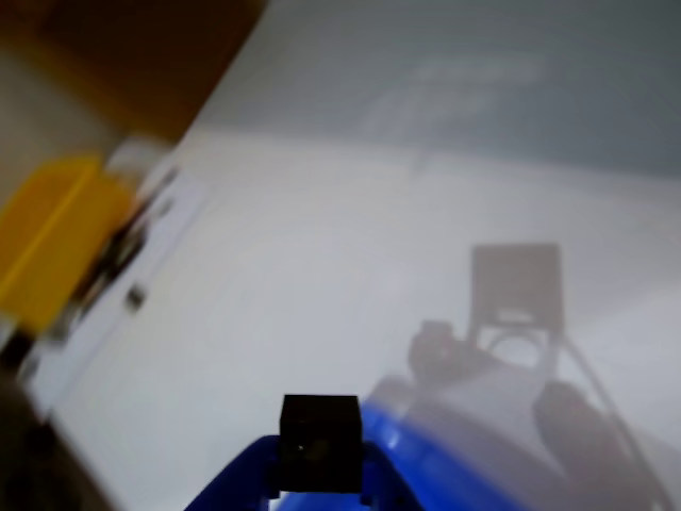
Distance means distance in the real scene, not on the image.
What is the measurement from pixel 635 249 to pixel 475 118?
13.1 cm

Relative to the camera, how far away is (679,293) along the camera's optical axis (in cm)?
18.6

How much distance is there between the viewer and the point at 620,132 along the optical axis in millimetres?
223

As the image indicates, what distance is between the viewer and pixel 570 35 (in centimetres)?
25.0

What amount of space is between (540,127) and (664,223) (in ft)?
0.304

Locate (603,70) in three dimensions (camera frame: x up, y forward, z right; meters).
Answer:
(0.123, 0.238, 0.172)

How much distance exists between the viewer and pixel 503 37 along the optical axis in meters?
0.273

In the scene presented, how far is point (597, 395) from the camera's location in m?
0.184

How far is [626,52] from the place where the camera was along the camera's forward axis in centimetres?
23.3

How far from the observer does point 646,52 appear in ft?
0.740

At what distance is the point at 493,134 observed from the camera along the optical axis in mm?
257

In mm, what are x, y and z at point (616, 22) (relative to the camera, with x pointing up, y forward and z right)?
(157, 238, 183)
